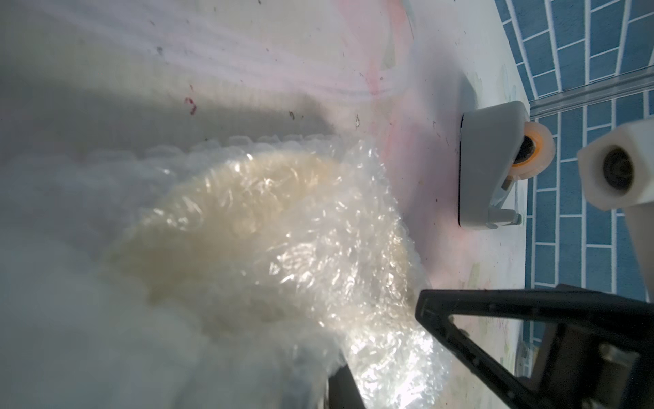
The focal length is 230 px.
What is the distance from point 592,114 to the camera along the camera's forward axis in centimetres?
51.7

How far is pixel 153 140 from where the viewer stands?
0.230 ft

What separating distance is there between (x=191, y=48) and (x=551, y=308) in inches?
6.35

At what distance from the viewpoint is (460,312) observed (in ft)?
0.37

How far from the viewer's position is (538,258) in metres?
0.56

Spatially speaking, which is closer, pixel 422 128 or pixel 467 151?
pixel 422 128

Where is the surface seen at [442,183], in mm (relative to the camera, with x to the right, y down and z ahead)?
(110, -25, 208)

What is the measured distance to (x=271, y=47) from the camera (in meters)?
0.10

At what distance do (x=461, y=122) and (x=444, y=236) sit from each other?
4.53 inches

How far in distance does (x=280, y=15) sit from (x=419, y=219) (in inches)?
5.91

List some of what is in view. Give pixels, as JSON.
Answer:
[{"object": "plate", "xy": [212, 241]}]

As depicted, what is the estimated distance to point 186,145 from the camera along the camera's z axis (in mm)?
75

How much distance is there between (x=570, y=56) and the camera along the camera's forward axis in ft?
1.44

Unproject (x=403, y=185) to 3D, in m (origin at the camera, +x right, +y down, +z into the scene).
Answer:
(0.058, -0.018, 0.163)

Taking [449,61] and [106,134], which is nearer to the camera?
[106,134]

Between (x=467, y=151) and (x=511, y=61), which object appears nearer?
(x=467, y=151)

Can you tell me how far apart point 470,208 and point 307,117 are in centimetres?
19.8

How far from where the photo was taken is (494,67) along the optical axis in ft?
1.06
